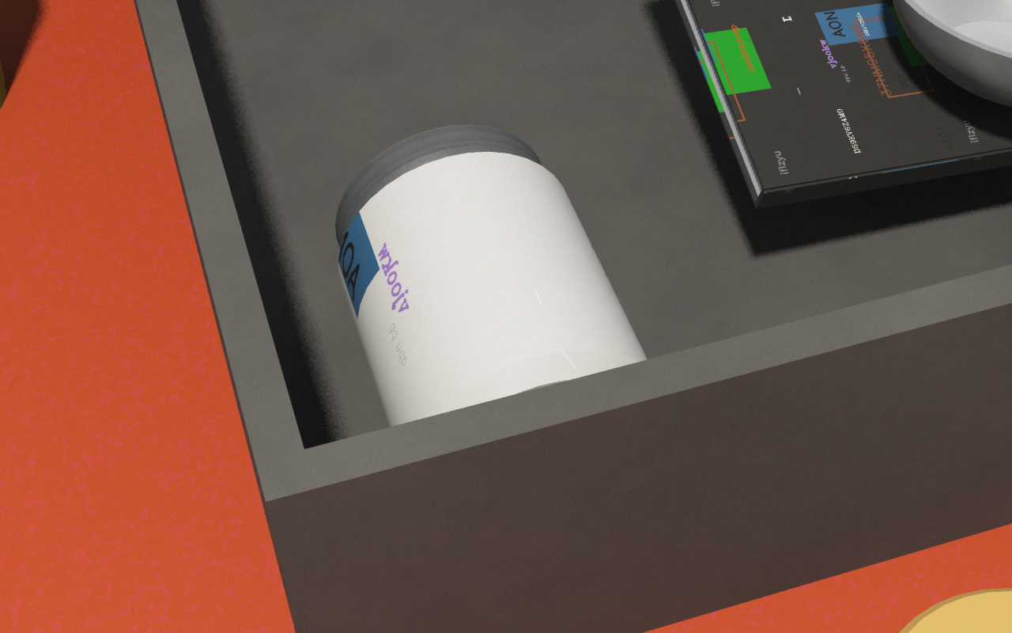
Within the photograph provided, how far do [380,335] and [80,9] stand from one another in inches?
11.65

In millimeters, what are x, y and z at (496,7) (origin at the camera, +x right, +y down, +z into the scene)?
(-4, -136, 686)

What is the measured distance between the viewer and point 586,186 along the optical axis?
61.1 centimetres

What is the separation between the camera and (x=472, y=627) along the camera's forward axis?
0.450m

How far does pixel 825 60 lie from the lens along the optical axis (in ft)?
1.806

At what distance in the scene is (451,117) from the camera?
2.097 ft

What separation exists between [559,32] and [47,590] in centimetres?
32.2

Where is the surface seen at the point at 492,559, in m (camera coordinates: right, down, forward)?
(-0.004, 0.067, 0.427)

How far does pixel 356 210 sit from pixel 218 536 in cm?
11.7

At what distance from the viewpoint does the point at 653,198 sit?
1.989 feet

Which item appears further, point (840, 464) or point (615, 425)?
point (840, 464)

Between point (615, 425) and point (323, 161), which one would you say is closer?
point (615, 425)

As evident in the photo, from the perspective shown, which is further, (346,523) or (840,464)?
(840,464)

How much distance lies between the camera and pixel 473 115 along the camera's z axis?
0.640 meters

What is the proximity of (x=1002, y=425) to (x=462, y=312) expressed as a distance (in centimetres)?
16.3

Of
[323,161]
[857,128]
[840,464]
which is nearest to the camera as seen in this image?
[840,464]

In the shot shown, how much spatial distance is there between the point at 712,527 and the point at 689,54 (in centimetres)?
27.3

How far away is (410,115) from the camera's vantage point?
64.1cm

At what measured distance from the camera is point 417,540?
408mm

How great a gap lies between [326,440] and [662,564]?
0.135 metres

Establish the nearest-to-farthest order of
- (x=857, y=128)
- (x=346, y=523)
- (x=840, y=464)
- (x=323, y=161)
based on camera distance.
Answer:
1. (x=346, y=523)
2. (x=840, y=464)
3. (x=857, y=128)
4. (x=323, y=161)

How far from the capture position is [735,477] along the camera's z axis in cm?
43.5

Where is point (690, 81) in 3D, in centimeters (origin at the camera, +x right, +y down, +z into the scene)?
(7.7, -9.8, 65.1)
